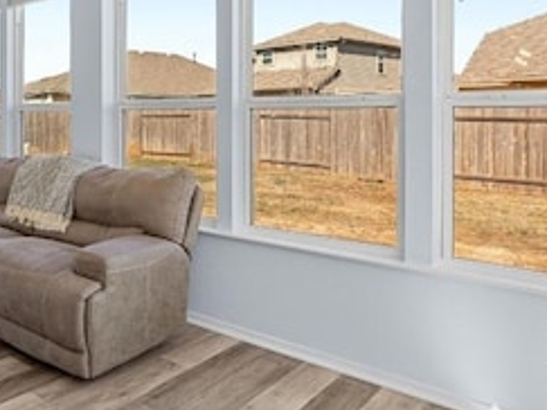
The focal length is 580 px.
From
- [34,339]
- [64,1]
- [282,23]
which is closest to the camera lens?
[34,339]

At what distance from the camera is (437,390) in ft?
9.73

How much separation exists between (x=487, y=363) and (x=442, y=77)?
121 centimetres

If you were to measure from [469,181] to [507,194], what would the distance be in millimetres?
149

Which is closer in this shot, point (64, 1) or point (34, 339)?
point (34, 339)

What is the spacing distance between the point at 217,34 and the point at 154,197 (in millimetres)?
1038

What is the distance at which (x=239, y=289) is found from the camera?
344 centimetres

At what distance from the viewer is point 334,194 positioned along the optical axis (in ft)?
10.9

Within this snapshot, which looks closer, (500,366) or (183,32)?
(500,366)

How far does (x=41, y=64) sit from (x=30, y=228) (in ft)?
5.10

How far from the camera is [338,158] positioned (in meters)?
3.28

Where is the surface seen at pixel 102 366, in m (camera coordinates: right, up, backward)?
(-0.80, -0.75, -2.71)

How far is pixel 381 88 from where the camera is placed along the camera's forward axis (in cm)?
312

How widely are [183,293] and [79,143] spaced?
4.96ft

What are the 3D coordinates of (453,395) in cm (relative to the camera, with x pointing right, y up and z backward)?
(68, -77, -294)

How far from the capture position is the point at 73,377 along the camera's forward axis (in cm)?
271

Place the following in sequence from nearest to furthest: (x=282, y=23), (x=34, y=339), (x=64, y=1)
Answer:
(x=34, y=339) → (x=282, y=23) → (x=64, y=1)

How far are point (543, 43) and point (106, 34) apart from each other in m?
2.48

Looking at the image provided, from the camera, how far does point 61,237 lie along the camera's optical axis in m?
3.47

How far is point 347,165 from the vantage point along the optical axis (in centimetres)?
326

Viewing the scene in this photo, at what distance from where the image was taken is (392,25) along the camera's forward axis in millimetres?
3036

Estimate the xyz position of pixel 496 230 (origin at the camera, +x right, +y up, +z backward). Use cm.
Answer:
(89, -8, -296)

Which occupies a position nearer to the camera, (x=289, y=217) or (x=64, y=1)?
(x=289, y=217)
